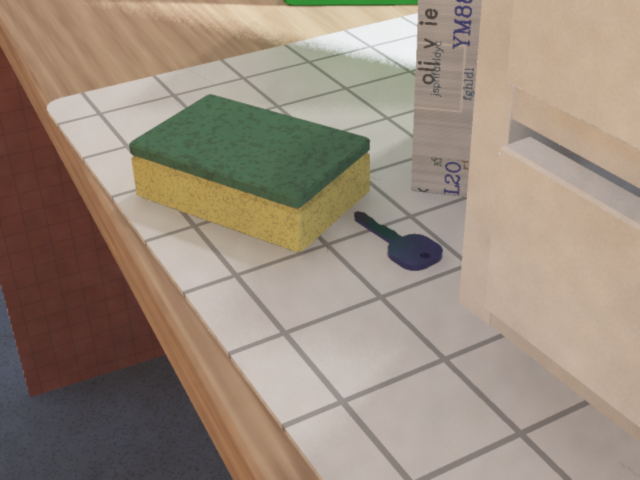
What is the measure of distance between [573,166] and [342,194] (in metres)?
0.135

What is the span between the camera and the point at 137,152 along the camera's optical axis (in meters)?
0.403

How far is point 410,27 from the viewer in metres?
0.574

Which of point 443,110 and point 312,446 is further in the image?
point 443,110

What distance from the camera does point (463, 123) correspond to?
0.394m

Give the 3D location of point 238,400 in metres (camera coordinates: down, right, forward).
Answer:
(0.053, -0.027, 0.316)

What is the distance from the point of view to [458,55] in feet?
1.242

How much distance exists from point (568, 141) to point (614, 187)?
2.1 centimetres

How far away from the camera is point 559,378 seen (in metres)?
0.318

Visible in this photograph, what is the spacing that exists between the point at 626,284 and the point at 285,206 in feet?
0.492

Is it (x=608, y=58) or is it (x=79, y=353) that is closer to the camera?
(x=608, y=58)

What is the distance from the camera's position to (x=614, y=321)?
0.880 ft

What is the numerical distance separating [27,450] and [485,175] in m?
1.280

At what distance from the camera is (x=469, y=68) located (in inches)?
14.97

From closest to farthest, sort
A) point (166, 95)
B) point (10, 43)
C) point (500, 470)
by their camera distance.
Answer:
point (500, 470) < point (166, 95) < point (10, 43)

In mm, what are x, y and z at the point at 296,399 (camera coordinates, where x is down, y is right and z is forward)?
(52, -8, 313)

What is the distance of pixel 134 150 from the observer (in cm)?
40.3

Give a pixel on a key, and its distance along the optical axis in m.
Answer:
(405, 246), 0.379 m
